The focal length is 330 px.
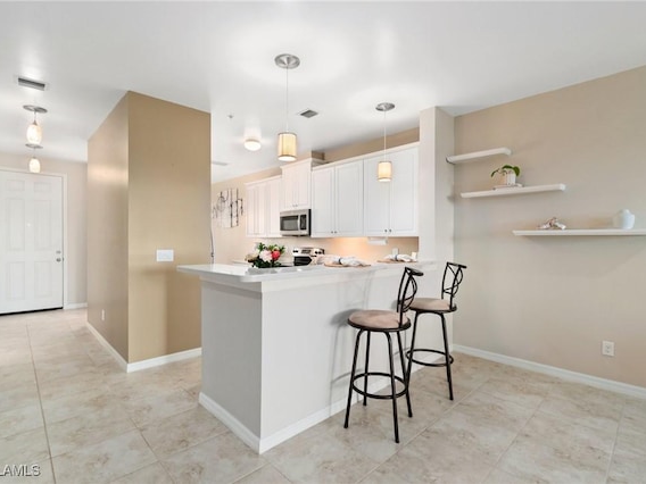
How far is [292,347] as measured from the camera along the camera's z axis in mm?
2146

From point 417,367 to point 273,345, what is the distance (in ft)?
6.27

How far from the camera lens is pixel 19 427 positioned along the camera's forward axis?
2236 mm

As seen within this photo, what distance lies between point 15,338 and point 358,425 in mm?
4666

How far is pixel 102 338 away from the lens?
3991 millimetres

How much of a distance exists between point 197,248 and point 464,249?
10.1 feet

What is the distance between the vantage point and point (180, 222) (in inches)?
142

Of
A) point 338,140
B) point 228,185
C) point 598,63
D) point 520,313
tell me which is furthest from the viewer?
point 228,185

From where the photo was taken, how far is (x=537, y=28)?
224 cm

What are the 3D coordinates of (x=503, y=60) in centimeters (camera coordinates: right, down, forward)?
(146, -147, 264)

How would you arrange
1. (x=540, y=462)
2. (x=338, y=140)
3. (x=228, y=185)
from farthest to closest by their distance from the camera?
1. (x=228, y=185)
2. (x=338, y=140)
3. (x=540, y=462)

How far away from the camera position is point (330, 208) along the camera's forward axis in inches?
192

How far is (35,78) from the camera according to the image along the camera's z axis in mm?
2974

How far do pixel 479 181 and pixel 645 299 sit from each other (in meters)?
1.77

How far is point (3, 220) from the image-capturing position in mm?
5446

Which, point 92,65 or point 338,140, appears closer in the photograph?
point 92,65

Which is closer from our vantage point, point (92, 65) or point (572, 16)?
point (572, 16)

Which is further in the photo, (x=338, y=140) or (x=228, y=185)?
(x=228, y=185)

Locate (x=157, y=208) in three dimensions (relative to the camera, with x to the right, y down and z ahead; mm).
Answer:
(-1727, -351, 3433)

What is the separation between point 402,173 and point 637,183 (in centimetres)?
211

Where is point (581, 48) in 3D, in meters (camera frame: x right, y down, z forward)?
(1.96, -1.47, 2.47)

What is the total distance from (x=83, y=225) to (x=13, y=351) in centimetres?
304

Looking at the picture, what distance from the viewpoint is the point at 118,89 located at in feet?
10.4
